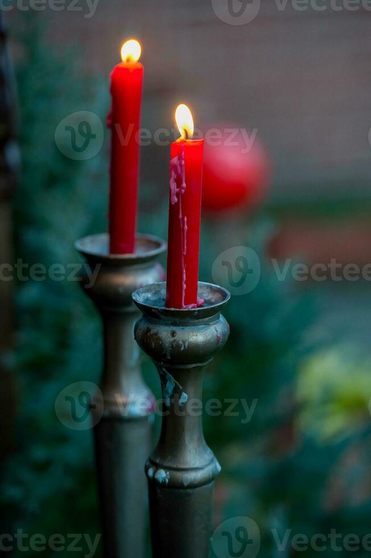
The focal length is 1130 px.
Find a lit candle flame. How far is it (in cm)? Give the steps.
Position in the image: (184, 121)
Opposite edges: (181, 105), (188, 138)
Size in the image = sqrt((188 - 181)**2 + (138 - 105)**2) = 34 px
Real size ~ 2.0 cm
Distance = focal length * real size / size in the image = 1130 * 2.0 / 34 = 66.5 cm
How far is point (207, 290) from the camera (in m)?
0.65
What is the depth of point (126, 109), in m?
0.70
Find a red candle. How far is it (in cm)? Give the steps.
Position in the image: (125, 148)
Opposite edges: (122, 253), (128, 41)
Size in the image = sqrt((128 - 122)**2 + (253 - 41)**2) = 212 px
Real size ~ 13.4 cm
Distance = focal length * real size / size in the image = 1130 * 13.4 / 212 = 71.4 cm
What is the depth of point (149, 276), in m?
0.71
